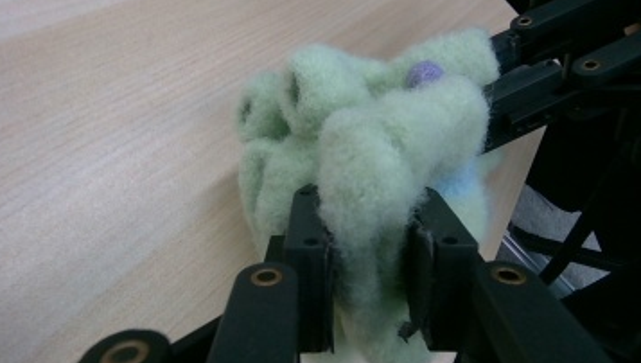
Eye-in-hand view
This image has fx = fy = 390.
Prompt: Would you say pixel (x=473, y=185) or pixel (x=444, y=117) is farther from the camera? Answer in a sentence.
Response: Pixel (x=473, y=185) is the more distant one.

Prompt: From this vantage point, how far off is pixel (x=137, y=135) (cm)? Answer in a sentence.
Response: It's 13.3 cm away.

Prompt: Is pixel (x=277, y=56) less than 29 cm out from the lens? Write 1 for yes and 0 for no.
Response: 1

